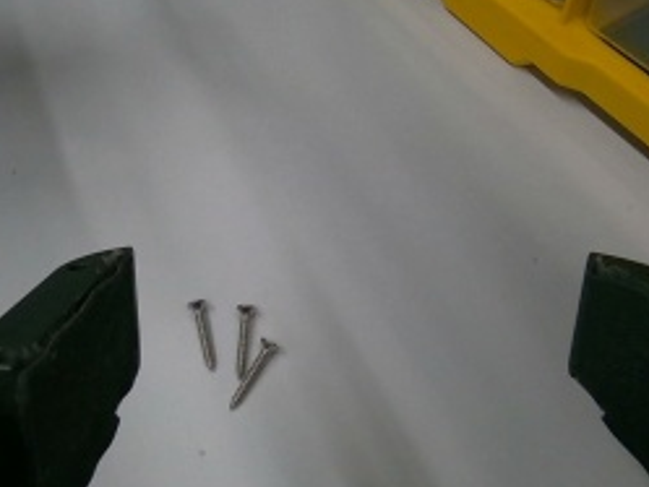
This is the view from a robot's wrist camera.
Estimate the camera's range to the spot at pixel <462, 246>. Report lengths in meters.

0.205

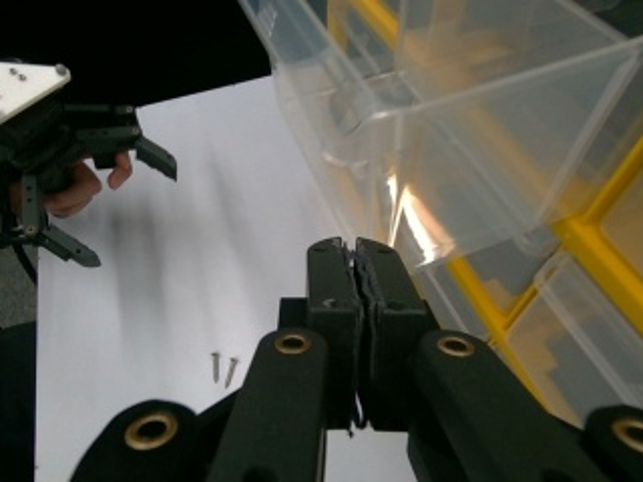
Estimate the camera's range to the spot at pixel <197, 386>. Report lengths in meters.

0.359

